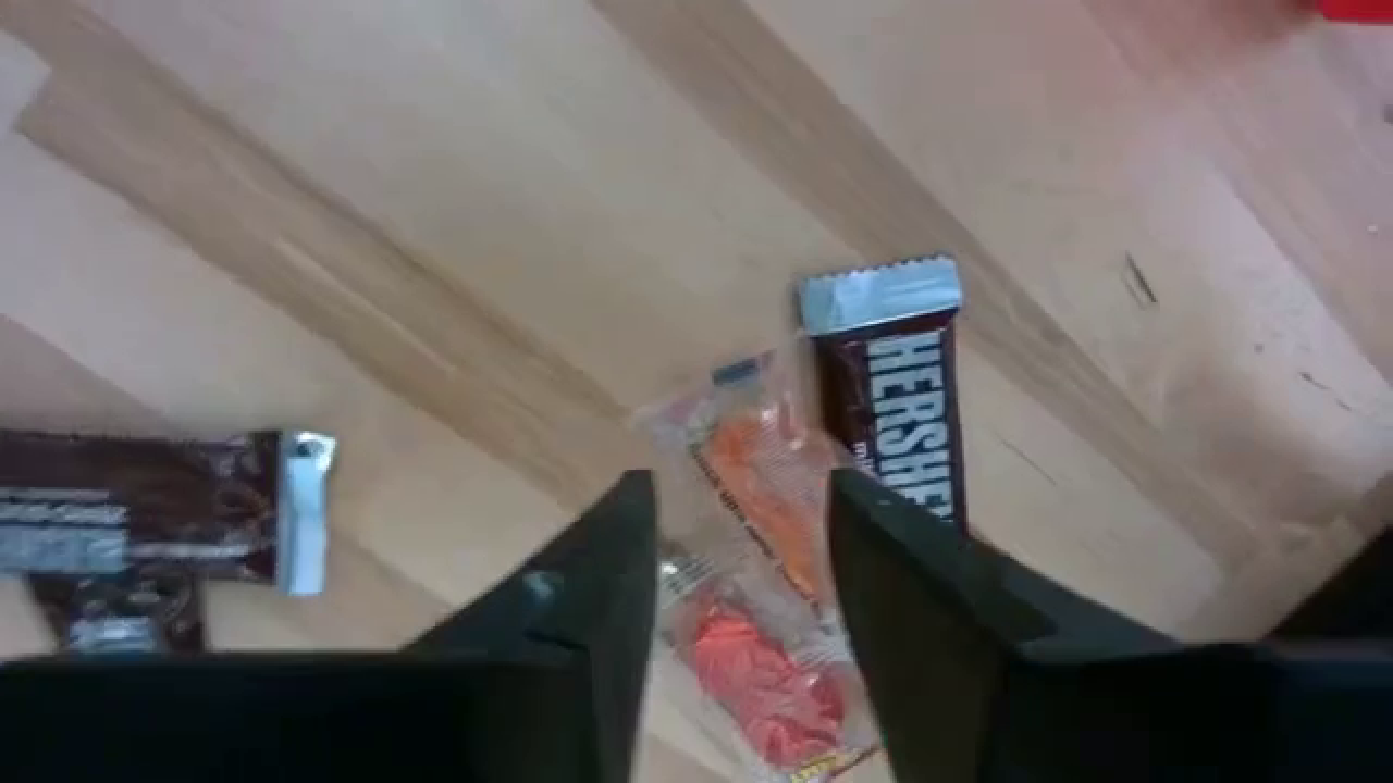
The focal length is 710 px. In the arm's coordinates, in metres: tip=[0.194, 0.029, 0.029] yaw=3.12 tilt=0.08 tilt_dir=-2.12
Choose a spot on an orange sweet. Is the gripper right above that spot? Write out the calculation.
Orange sweet: at (749, 553)
Going straight down, the gripper lands at: (735, 420)
Gap right in the picture ≈ 0.004 m
Gap up in the picture ≈ -0.031 m
Picture right, in the arm's axes = (cos(yaw), sin(yaw)) = (cos(3.12), sin(3.12)) = (-1.000, 0.022)
Picture up, in the arm's axes = (-sin(yaw), cos(yaw)) = (-0.022, -1.000)
Move = gap right × picture right + gap up × picture up = 0.004 × (-1.000, 0.022) + (-0.031) × (-0.022, -1.000) = (-0.003, 0.031) m
Target = tip + move = (0.194, 0.029) + (-0.003, 0.031) = (0.191, 0.060) m
Distance to move = √((-0.003)² + 0.031²) = 0.031 m
Lined up (within 0.02 m)? 0.031 ≥ 0.02, so no
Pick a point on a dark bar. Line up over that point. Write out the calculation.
Dark bar: at (897, 414)
Going straight down, the gripper lands at: (735, 420)
Gap right in the picture ≈ 0.032 m
Gap up in the picture ≈ 0.003 m
Picture right, in the arm's axes = (cos(yaw), sin(yaw)) = (cos(3.12), sin(3.12)) = (-1.000, 0.022)
Picture up, in the arm's axes = (-sin(yaw), cos(yaw)) = (-0.022, -1.000)
Move = gap right × picture right + gap up × picture up = 0.032 × (-1.000, 0.022) + 0.003 × (-0.022, -1.000) = (-0.032, -0.002) m
Target = tip + move = (0.194, 0.029) + (-0.032, -0.002) = (0.162, 0.027) m
Distance to move = √((-0.032)² + (-0.002)²) = 0.032 m
Lined up before the move (within 0.02 m)? 0.032 ≥ 0.02, so no
